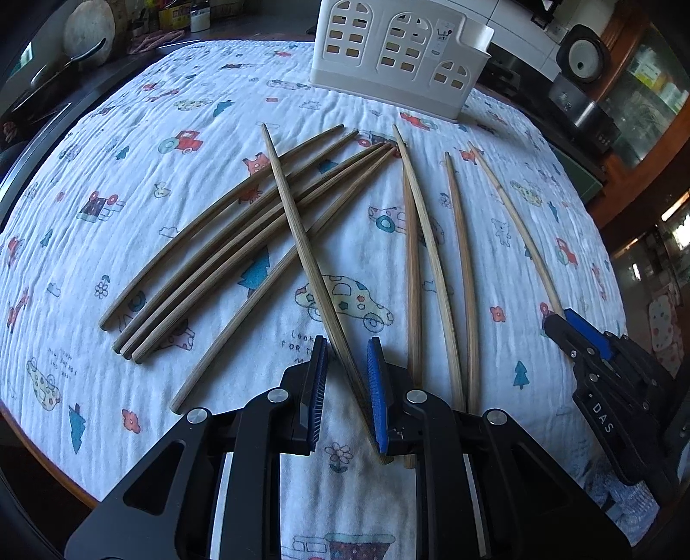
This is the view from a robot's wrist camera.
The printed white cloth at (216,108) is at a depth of two hundred one millimetres.
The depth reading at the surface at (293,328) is one hundred twenty-eight millimetres.
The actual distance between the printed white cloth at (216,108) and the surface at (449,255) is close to two hundred fifty-four millimetres.
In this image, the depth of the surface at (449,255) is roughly one hundred sixty-eight millimetres.
